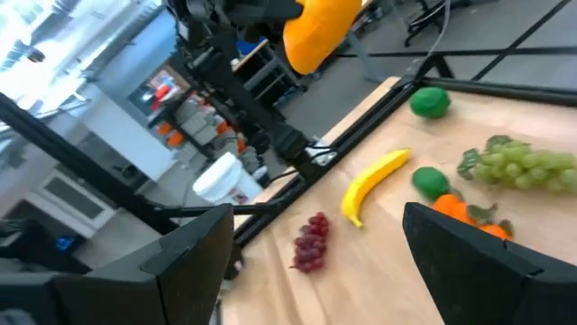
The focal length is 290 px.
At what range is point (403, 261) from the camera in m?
0.441

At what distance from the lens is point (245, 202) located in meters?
2.501

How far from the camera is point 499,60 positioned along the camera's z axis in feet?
6.398

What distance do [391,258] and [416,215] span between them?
0.403 m

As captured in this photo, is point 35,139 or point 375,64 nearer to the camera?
point 35,139

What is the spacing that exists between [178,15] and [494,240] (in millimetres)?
460

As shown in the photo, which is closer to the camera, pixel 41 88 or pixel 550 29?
pixel 550 29

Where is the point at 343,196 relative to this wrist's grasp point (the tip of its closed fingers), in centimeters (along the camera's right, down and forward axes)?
(10.9, 5.3, 54.5)

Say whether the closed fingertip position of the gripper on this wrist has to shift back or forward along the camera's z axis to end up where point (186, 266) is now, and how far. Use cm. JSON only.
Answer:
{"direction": "back", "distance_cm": 4.1}

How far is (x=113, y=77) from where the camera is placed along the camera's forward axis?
4.520m

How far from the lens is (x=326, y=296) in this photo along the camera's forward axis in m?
0.492

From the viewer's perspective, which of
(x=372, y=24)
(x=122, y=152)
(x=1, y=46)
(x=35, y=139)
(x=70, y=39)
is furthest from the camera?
(x=122, y=152)

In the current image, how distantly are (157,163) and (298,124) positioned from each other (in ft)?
9.659

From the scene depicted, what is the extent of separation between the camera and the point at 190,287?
2.80 inches

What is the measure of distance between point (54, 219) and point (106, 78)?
2514mm

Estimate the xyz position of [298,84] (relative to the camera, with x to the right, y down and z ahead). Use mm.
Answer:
(140, -1225, 4462)

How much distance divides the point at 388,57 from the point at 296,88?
157.5 centimetres

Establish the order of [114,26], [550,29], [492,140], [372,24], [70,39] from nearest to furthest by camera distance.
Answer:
[492,140] → [550,29] → [70,39] → [114,26] → [372,24]

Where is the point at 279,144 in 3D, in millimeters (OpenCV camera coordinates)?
(-26, -48, 715)

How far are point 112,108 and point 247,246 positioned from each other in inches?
194.67

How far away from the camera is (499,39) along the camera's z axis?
2121 millimetres

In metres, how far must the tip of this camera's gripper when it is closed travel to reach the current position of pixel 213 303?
0.046

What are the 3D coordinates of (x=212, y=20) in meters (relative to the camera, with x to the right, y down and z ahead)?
(-0.097, -0.181, 0.363)

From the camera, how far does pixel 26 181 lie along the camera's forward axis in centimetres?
448.3

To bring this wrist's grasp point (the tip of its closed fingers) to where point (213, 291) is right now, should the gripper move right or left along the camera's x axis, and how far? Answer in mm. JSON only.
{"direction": "left", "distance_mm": 33}

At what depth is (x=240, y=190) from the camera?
2.442 m

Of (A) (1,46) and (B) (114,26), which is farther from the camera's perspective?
(B) (114,26)
